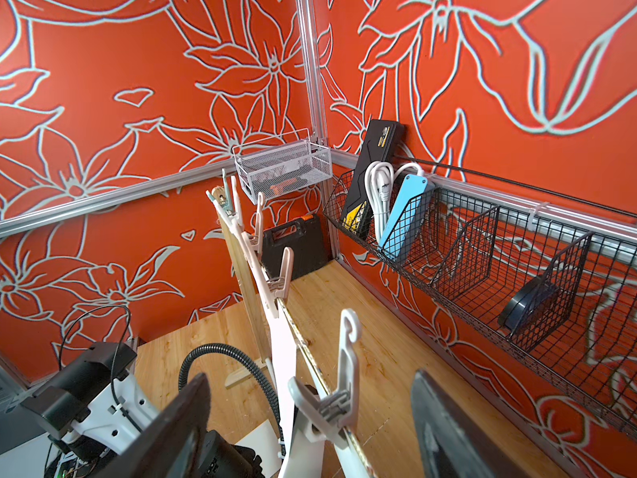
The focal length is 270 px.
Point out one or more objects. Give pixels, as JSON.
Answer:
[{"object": "string", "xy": [302, 340]}]

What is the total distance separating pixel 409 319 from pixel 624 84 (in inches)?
24.75

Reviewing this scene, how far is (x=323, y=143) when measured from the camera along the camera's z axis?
0.872 meters

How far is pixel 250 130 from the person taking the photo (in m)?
0.789

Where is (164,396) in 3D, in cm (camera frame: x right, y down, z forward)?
(-38.7, 36.6, 66.8)

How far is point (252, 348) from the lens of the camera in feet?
2.476

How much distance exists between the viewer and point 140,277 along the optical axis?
799 millimetres

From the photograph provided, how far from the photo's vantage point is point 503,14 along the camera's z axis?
0.352m

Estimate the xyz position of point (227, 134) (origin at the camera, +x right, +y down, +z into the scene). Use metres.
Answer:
(-0.264, -0.283, 0.764)

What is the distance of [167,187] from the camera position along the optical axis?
72.8 cm

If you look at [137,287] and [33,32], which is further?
[137,287]

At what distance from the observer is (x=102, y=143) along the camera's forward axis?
2.106 ft

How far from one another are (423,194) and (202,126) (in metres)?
0.606

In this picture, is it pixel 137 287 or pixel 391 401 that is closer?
pixel 391 401

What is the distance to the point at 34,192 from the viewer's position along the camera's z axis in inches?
24.29

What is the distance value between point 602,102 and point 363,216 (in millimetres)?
373

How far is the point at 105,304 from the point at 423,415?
970mm

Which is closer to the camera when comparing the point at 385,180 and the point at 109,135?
the point at 385,180
